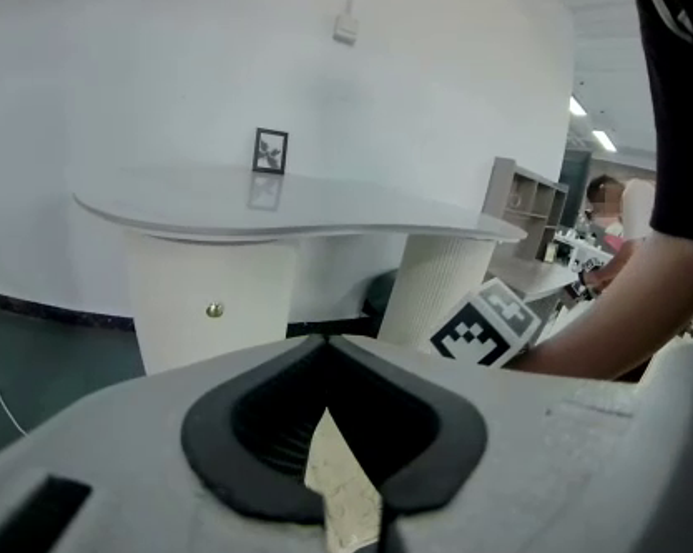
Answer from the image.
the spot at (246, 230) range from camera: 29 cm
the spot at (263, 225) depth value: 32 cm
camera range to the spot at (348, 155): 90 cm
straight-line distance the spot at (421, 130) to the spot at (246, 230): 101 cm
